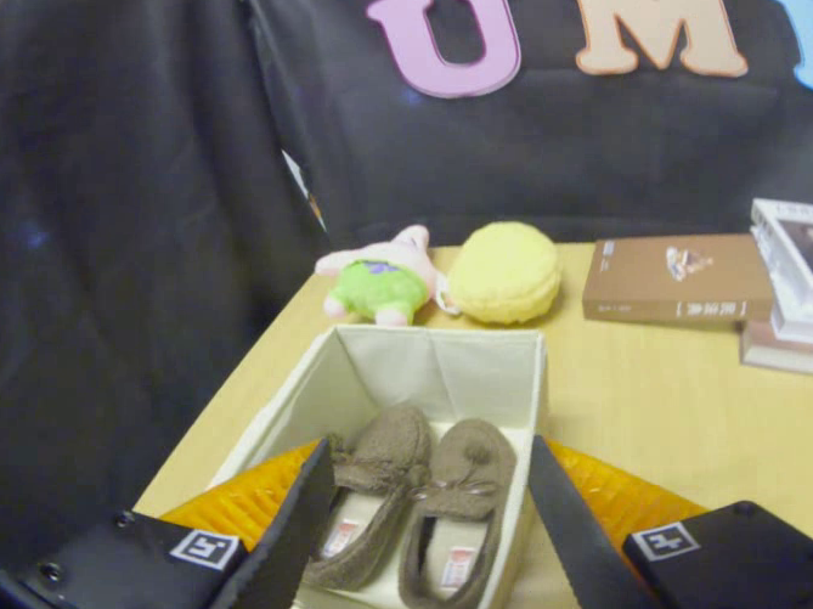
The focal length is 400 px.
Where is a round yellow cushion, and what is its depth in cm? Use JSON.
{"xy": [504, 276], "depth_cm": 52.1}
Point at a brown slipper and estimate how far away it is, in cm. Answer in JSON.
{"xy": [461, 501], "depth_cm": 30.6}
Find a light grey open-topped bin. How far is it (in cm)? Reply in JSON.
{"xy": [467, 373], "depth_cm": 35.4}
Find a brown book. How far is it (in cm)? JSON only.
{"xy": [672, 278], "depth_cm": 48.9}
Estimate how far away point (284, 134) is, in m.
0.867
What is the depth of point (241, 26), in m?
0.663
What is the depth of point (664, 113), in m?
0.612
